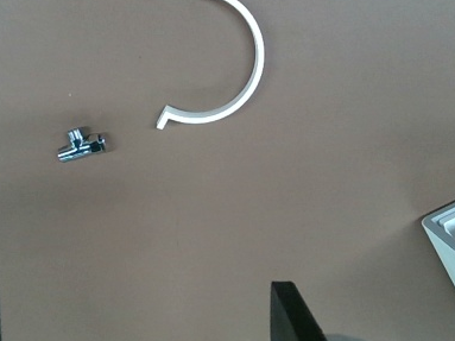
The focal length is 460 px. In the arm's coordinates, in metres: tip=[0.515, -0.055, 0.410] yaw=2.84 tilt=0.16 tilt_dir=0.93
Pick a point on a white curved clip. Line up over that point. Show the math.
White curved clip: at (175, 114)
Going straight down, the gripper lands at: (176, 89)
Error right in the picture ≈ -0.001 m
Error up in the picture ≈ -0.028 m
Picture right, in the arm's axes = (cos(yaw), sin(yaw)) = (cos(2.84), sin(2.84)) = (-0.955, 0.297)
Picture up, in the arm's axes = (-sin(yaw), cos(yaw)) = (-0.297, -0.955)
Move = error right × picture right + error up × picture up = -0.001 × (-0.955, 0.297) + (-0.028) × (-0.297, -0.955) = (0.009, 0.026) m
Goal = tip + move = (0.515, -0.055) + (0.009, 0.026) = (0.524, -0.029) m
Distance to move = √(0.009² + 0.026²) = 0.028 m
Lined up to begin with (within 0.02 m)? 0.028 ≥ 0.02, so no
